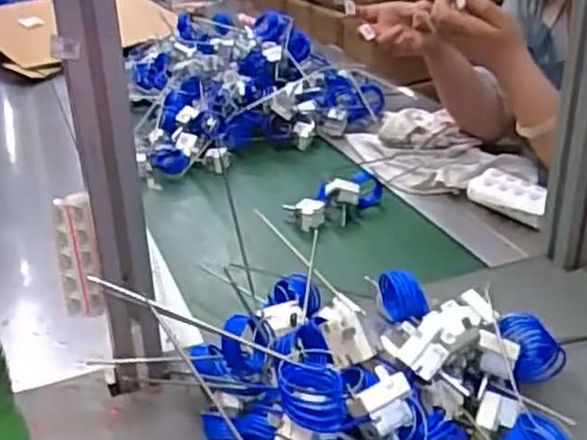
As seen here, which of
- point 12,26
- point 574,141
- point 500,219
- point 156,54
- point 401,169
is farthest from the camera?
point 12,26

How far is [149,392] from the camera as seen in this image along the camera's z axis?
62.4 cm

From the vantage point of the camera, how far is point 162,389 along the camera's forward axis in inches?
24.28

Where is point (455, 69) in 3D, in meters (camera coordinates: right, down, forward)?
(0.243, -0.226, 1.090)

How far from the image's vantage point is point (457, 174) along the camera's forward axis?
96.4cm

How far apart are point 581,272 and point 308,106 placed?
52.9 cm

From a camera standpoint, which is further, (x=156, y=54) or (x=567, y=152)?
(x=156, y=54)

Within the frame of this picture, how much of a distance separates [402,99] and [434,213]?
46.3cm

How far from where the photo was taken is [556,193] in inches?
31.62

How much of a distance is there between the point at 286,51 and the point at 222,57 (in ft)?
0.400

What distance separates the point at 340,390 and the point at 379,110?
2.560ft

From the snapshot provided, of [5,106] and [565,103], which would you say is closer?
[565,103]

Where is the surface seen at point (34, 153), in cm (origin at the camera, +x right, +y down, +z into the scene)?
(-62.6, -16.0, 173.0)

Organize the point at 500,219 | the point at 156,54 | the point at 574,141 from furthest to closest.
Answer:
the point at 156,54, the point at 500,219, the point at 574,141

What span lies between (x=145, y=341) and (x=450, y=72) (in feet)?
2.256

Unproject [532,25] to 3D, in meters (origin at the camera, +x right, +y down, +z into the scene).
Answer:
(0.341, -0.278, 1.037)

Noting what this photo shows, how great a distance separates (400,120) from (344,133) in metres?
0.101

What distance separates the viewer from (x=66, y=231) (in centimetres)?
56.8

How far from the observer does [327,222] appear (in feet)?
3.031

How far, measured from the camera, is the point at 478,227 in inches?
34.80

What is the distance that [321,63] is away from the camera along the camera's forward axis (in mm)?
1198

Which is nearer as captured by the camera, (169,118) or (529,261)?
(529,261)

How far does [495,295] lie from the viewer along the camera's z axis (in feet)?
2.404
